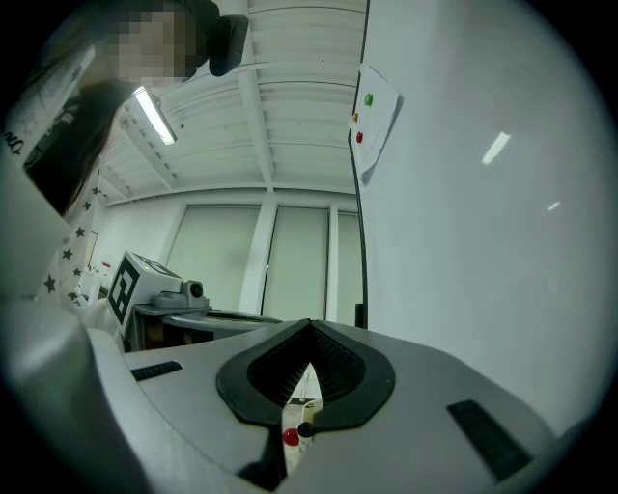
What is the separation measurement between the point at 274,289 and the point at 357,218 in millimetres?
1591

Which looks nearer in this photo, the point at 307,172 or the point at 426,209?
the point at 426,209

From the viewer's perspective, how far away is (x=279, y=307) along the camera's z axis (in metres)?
1.81

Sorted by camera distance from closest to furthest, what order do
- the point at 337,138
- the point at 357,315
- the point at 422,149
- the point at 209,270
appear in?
the point at 422,149
the point at 357,315
the point at 337,138
the point at 209,270

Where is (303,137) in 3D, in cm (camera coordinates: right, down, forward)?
(-6.5, -123.7, 144.1)

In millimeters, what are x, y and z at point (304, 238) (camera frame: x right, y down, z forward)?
(-68, -100, 2076)

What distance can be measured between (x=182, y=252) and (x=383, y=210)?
9.219 ft

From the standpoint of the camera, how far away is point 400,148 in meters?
0.15

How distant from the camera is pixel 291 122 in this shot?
127.7 cm

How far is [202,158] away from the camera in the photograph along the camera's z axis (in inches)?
64.96

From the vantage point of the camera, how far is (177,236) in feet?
6.69

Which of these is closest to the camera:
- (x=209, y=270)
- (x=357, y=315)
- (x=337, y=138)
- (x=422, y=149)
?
(x=422, y=149)

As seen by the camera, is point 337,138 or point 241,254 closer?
point 337,138

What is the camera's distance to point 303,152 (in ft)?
5.32

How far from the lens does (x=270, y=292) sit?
1.86m

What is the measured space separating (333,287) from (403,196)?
5.680 ft

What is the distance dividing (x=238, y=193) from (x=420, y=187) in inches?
95.10

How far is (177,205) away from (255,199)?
1576 mm

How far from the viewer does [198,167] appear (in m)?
1.78

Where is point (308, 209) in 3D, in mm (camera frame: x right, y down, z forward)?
(-14, -555, 2208)

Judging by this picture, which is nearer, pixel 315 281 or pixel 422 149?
pixel 422 149

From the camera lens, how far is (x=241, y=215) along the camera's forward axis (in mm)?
2143

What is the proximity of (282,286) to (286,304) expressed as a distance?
0.810ft
